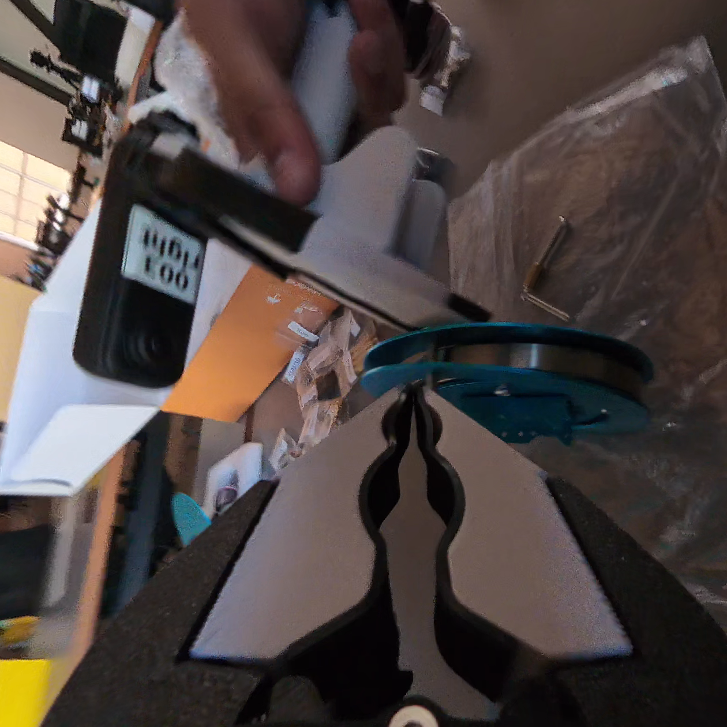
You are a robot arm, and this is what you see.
The camera's distance to the blue two-plate assembly seen at [512, 383] comes out to 5.9 inches.
The distance between the lens and the Allen key seen at [543, 262] is 10.7 inches.
From the camera's viewpoint, the farther of the spot at pixel [594, 168] and the spot at pixel [347, 437] is the spot at pixel [594, 168].
Looking at the spot at pixel [81, 530] and the spot at pixel [559, 367], what sits nearer the lens is the spot at pixel [559, 367].
The camera's distance to the spot at pixel [137, 502] comes out to 48.4 inches.
Of the pair the spot at pixel [189, 466] and the spot at pixel [49, 514], the one farther out is the spot at pixel [189, 466].
